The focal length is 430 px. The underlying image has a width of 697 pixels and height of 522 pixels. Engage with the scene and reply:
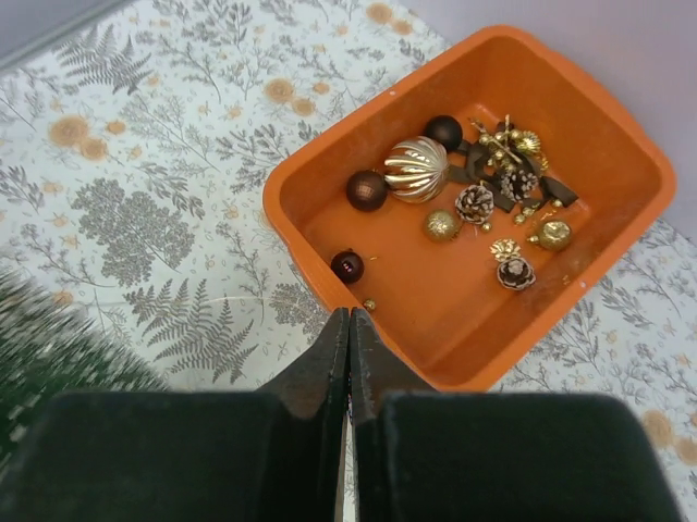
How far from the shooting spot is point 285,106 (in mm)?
560

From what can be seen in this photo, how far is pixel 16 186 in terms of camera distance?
493 mm

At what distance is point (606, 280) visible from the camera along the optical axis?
1.724 ft

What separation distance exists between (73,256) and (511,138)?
1.766 feet

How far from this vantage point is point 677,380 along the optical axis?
49.5cm

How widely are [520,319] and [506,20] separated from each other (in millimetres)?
379

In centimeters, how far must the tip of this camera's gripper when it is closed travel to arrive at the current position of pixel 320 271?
23.5

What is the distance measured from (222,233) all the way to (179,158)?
0.12m

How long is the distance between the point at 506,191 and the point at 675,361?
28.4 cm

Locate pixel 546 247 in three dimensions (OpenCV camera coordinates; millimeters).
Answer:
(232, -22, 510)

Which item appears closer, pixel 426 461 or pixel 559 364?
pixel 426 461

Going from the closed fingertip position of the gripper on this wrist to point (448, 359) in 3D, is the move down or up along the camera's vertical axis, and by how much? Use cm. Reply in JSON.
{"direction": "down", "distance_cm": 8.2}

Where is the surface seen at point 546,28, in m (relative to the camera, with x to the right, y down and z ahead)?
(0.230, -0.282, 0.501)

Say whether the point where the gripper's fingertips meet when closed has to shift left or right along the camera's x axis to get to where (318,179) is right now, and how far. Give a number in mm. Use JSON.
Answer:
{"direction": "left", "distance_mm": 35}

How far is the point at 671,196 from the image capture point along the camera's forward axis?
44.5 cm

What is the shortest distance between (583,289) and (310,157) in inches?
11.45

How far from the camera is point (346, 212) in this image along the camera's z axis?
51.3 centimetres

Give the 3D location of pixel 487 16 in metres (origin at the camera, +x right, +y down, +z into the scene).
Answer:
(0.174, -0.323, 0.547)

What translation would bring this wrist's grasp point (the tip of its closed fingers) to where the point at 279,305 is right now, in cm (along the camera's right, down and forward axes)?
(-8.1, 2.5, 33.0)

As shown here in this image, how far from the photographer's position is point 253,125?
546 millimetres

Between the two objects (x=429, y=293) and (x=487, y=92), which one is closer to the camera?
(x=429, y=293)

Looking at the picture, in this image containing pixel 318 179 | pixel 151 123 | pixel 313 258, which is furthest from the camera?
pixel 151 123

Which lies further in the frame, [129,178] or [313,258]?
[129,178]

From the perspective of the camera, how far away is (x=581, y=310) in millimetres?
510

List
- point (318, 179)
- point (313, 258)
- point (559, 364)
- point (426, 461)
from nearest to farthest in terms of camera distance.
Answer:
point (426, 461) → point (313, 258) → point (318, 179) → point (559, 364)

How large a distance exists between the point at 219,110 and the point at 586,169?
46.7 centimetres

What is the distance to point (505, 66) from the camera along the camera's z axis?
518 millimetres
